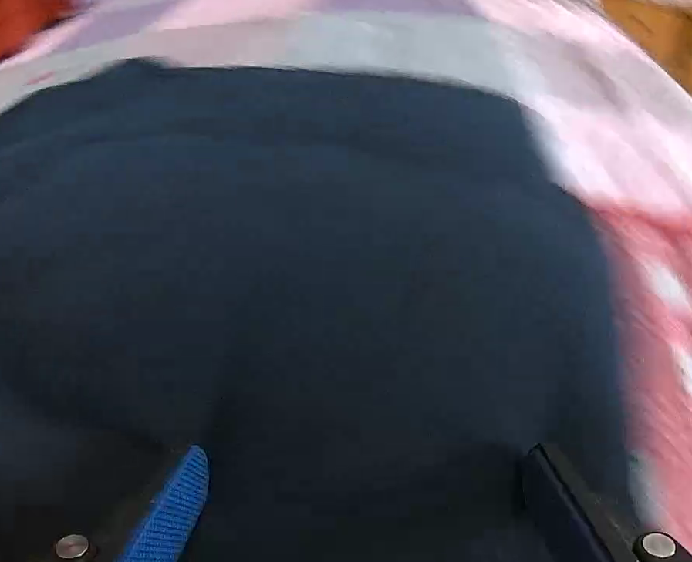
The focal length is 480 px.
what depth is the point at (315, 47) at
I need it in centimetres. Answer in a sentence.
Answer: Relative to the camera, the point at (315, 47) sits at a depth of 62.2 centimetres.
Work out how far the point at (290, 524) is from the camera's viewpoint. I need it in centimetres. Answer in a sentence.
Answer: From where the picture was taken, the point at (290, 524) is about 11.5 centimetres away.
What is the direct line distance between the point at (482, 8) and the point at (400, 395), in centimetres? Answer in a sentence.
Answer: The real-world distance between the point at (482, 8) and the point at (400, 395) is approximately 90.6 centimetres.
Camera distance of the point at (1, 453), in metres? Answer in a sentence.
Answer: Along the camera's viewing axis, the point at (1, 453) is 0.123 metres out.
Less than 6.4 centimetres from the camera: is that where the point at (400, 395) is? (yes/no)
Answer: No
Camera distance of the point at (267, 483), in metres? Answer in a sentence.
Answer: In camera coordinates, the point at (267, 483) has a depth of 0.122 metres.
